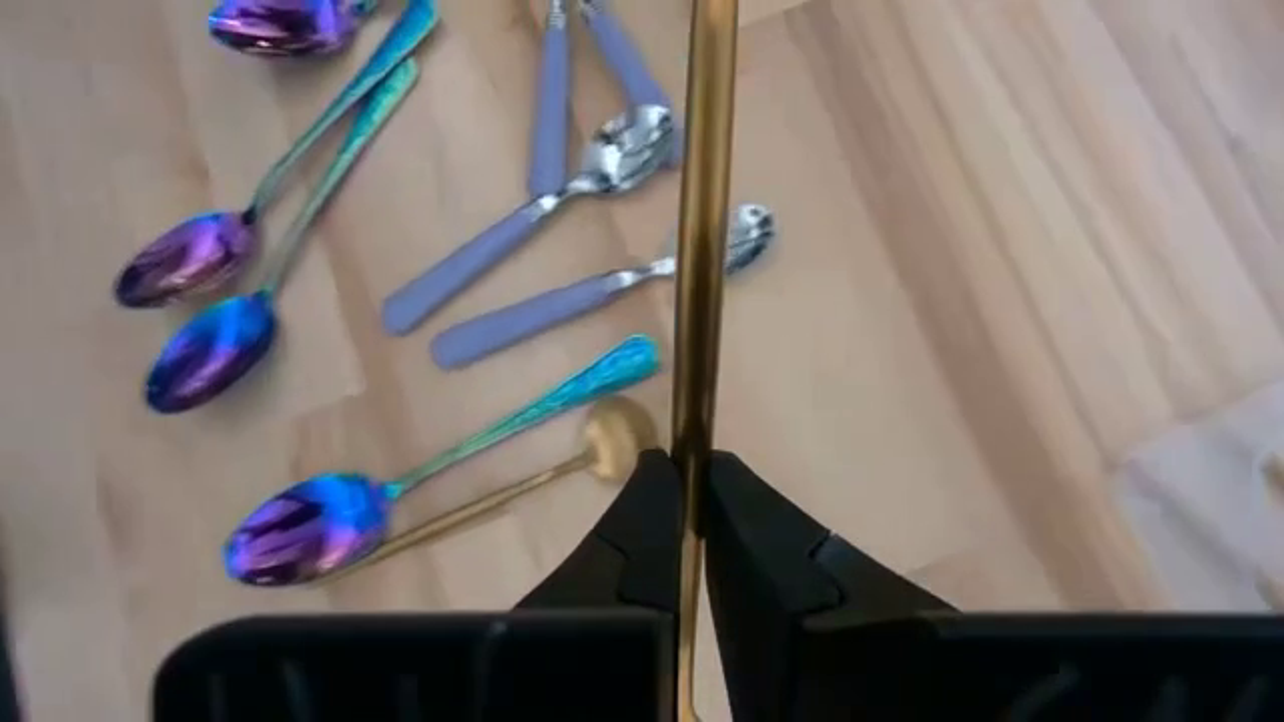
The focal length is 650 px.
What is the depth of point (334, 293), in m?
0.315
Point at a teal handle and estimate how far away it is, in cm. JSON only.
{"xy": [626, 368], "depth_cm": 29.6}
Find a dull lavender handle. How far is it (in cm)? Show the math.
Pixel: (510, 323)
Endpoints: (434, 355), (617, 282)
Size in pixels = √((617 - 434)² + (355 - 282)²) = 197 px
Physical size ≈ 9.2 cm
Distance from the camera = focal length · physical size / size in pixels = 650 · 9.2 / 197 = 30.4 cm
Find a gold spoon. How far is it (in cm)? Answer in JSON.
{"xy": [622, 434], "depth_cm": 29.5}
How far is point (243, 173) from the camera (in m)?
0.326
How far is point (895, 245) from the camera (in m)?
0.301
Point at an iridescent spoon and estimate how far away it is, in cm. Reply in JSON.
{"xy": [317, 524], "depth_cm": 27.7}
